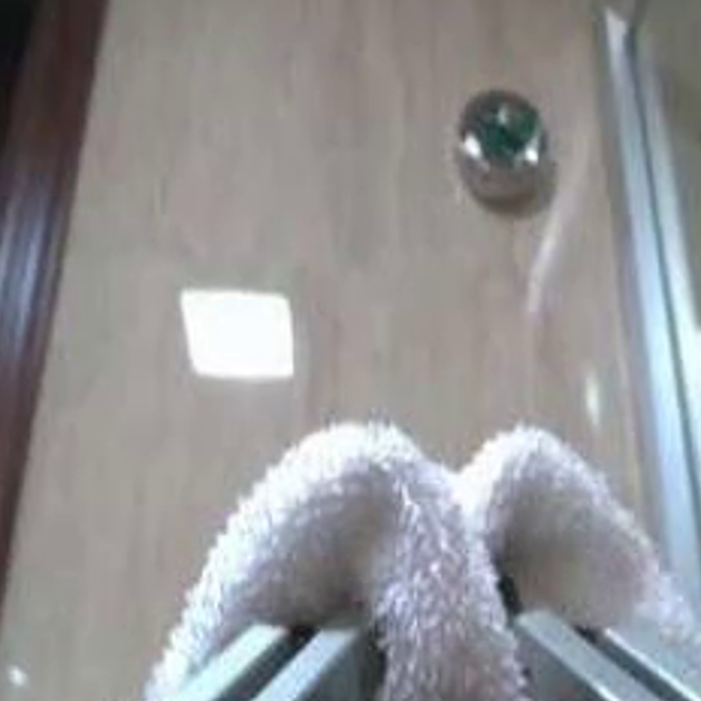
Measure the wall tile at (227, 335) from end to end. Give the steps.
Physical span ≈ 9.6 cm
Edges: (182, 335), (294, 335)
Apparent span = 294 − 182 = 112 px
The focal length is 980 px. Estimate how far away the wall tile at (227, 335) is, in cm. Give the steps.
Depth = focal length × physical span ÷ apparent span = 980 × 9.6 ÷ 112 = 84.0 cm
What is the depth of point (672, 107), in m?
0.91
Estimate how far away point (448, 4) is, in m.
1.04
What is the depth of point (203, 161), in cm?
92.3
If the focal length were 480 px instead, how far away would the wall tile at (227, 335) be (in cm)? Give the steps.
Depth = focal length × physical span ÷ apparent span = 480 × 9.6 ÷ 112 = 41.1 cm
